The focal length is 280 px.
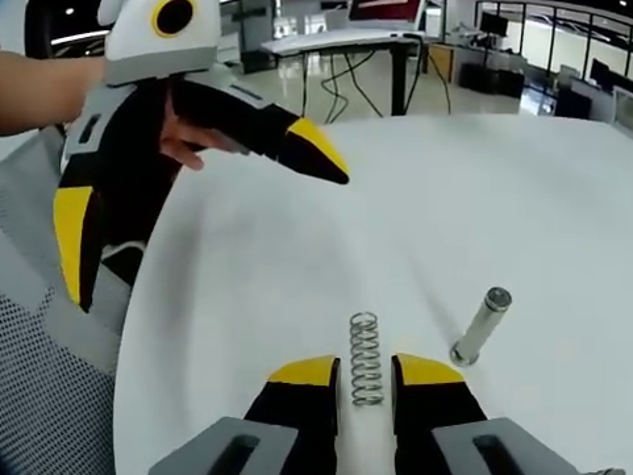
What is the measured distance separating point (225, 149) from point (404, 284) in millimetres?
164

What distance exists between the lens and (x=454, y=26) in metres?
3.70

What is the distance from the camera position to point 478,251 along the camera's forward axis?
185mm

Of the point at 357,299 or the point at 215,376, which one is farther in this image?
the point at 357,299

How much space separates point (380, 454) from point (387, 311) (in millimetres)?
86

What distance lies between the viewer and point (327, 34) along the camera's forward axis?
0.42 metres

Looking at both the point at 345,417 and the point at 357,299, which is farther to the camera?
the point at 357,299

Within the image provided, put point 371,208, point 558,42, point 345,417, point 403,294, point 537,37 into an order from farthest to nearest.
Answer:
point 537,37, point 558,42, point 371,208, point 403,294, point 345,417

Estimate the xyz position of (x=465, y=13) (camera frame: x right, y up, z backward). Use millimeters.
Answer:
(2642, 4360, -3478)

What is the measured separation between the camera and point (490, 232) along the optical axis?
19.9 centimetres

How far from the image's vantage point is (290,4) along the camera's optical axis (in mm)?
3668

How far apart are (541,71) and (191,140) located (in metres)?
5.84

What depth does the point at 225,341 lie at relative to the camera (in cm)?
15.8

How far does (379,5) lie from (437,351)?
2.088 feet

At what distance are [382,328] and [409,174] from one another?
187 mm

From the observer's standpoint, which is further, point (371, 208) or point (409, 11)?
point (409, 11)

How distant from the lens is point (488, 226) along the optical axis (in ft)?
0.67

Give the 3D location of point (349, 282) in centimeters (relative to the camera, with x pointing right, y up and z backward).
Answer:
(2.2, -3.0, -18.3)

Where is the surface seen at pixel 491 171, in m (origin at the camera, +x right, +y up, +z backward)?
(0.201, 0.078, -0.271)

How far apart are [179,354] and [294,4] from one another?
548.3 cm

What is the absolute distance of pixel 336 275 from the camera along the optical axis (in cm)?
18.8

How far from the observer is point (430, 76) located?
12.873ft

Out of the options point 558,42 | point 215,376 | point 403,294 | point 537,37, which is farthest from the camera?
point 537,37
